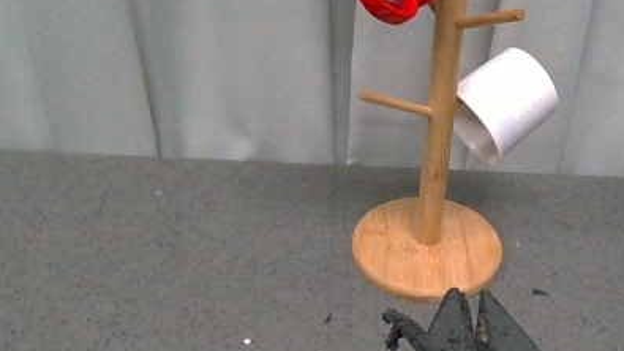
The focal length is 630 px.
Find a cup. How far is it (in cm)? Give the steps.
Position in the image: (509, 95)
Endpoints: (460, 139), (541, 65)
Apparent span = √((541 - 460)² + (139 - 65)²) = 110 px
True span ≈ 9.0 cm
Distance from the camera = focal length × true span / apparent span = 630 × 9.0 / 110 = 51.5 cm
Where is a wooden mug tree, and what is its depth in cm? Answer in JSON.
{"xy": [422, 245], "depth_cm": 54.1}
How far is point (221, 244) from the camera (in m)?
0.544
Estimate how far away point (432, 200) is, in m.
0.515
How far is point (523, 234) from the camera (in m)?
0.584
